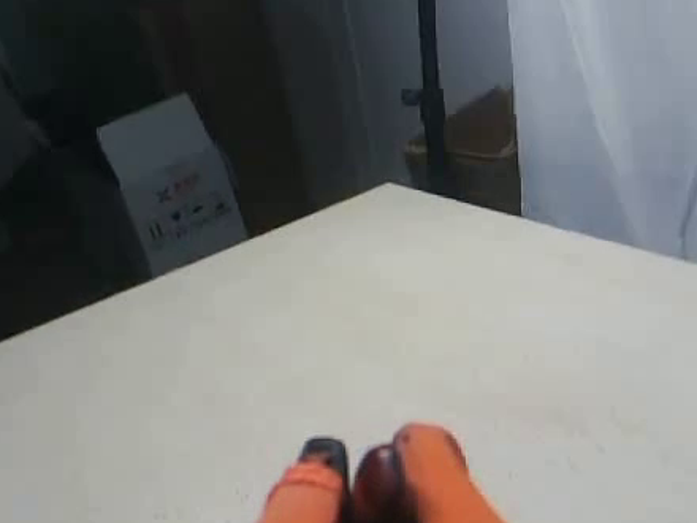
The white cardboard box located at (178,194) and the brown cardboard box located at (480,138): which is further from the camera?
The white cardboard box

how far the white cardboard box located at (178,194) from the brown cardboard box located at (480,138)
690 mm

